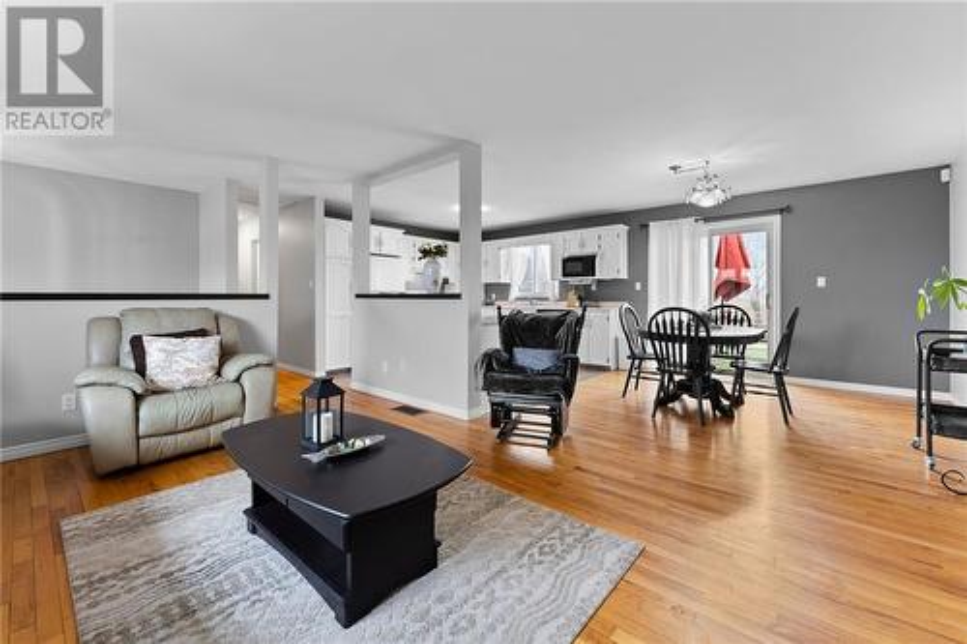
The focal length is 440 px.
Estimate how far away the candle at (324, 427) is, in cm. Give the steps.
Edges: (323, 411), (323, 443)
True size ≈ 13.2 cm
Size in the image = 443 - 411 = 32 px
Depth = focal length · true size / size in the image = 440 · 13.2 / 32 = 181.5 cm
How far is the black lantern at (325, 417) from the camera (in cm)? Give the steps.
Edges: (322, 375), (322, 448)
True size ≈ 30.5 cm
Size in the image = 448 - 375 = 73 px
Depth = focal length · true size / size in the image = 440 · 30.5 / 73 = 183.8 cm
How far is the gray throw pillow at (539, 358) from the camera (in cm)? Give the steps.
Edges: (512, 359), (559, 361)
True size ≈ 38.4 cm
Size in the image = √((559 - 512)² + (361 - 359)²) = 47 px
Depth = focal length · true size / size in the image = 440 · 38.4 / 47 = 359.5 cm
